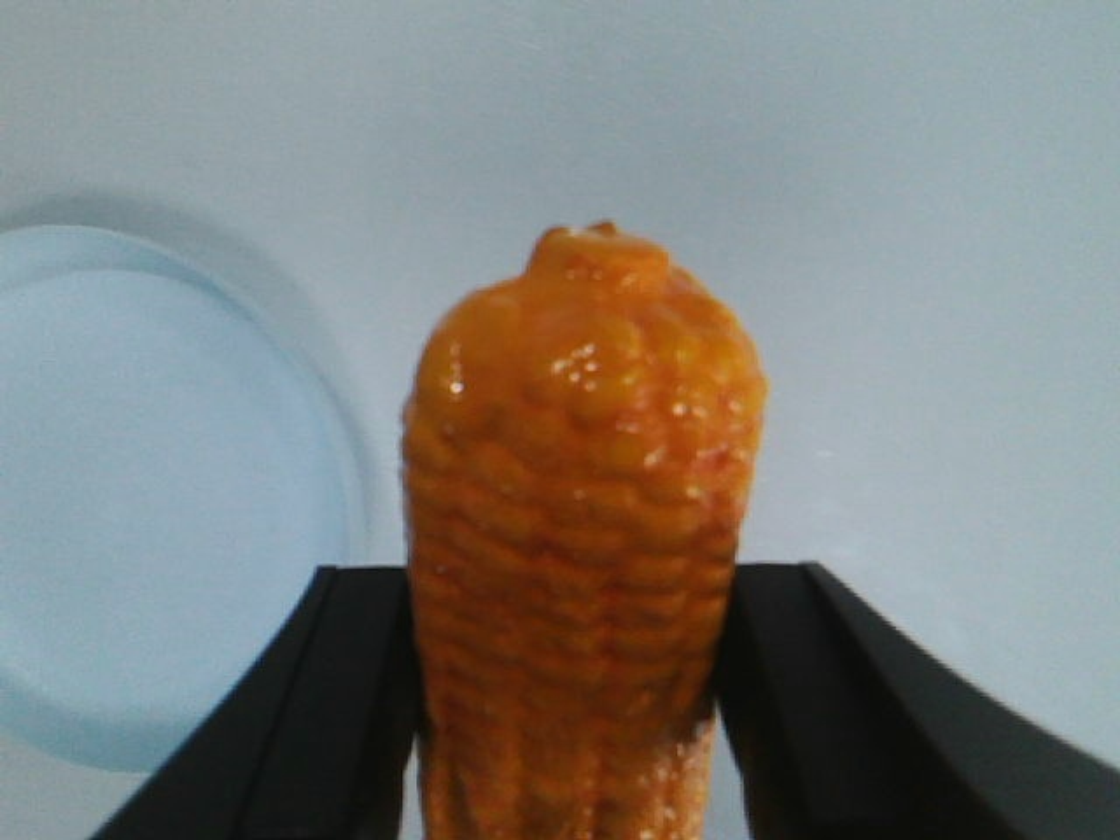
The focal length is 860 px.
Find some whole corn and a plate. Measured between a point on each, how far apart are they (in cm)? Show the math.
Whole corn: at (585, 410), depth ≈ 8.7 cm
Plate: at (181, 485), depth ≈ 29.4 cm
Difference in the image plane ≈ 13.3 cm
Depth difference = 29.4 − 8.7 = 20.7 cm
Total distance = √(difference in the image plane² + depth difference²) = √(13.3² + 20.7²) = 24.6 cm
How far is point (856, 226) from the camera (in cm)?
25.8
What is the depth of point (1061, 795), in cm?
7.0
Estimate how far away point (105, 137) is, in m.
0.287
